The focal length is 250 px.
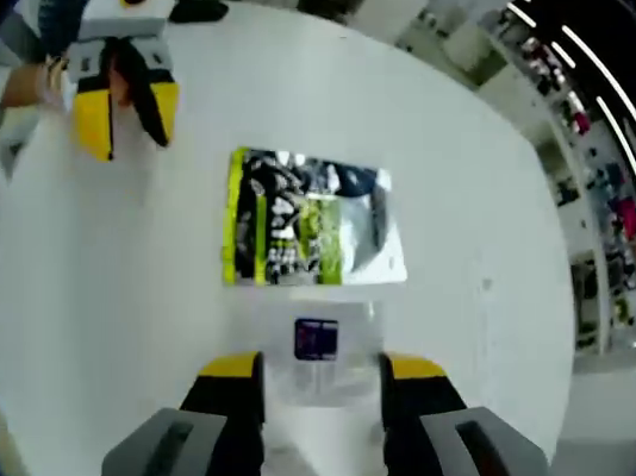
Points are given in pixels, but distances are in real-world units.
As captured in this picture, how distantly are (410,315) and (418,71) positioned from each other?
0.437 m

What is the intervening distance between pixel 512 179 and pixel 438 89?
9.34 inches

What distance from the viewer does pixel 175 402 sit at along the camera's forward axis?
0.435 ft

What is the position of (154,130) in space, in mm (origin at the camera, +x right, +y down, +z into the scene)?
(-92, -61, 111)

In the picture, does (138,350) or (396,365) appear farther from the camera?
(138,350)

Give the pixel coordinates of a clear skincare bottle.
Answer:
(317, 357)

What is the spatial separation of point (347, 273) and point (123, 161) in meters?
0.222

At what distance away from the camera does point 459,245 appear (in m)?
0.269

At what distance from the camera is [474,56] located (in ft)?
6.026

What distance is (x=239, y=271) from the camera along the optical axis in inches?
6.99

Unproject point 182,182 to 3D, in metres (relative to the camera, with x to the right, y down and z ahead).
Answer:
(-0.110, -0.045, 0.181)

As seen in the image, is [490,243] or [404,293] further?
[490,243]

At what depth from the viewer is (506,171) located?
0.395 meters

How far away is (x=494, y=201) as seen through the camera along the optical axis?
1.100 feet

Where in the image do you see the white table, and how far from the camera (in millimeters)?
[184, 306], 157 millimeters

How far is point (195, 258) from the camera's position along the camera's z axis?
0.558 ft

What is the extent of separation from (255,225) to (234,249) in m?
0.025

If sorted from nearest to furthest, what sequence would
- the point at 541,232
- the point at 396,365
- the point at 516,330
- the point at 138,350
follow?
the point at 396,365 → the point at 138,350 → the point at 516,330 → the point at 541,232

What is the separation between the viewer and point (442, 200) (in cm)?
28.0
